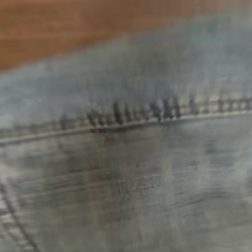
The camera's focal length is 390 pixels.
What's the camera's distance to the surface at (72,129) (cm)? Its depth is about 18.0 cm.
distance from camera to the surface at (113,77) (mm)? Somewhere near 179 mm.
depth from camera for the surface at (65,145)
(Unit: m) Maybe 0.180 m.
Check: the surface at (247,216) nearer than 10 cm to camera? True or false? false
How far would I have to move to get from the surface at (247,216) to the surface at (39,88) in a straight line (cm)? Around 11.2 cm.
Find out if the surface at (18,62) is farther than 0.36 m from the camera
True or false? false
